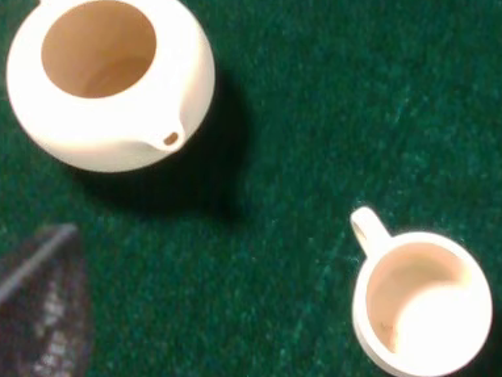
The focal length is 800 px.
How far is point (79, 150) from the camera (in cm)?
33.6
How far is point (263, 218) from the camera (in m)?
0.38
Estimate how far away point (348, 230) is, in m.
0.38
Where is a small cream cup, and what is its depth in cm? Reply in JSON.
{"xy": [422, 308], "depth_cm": 36.1}
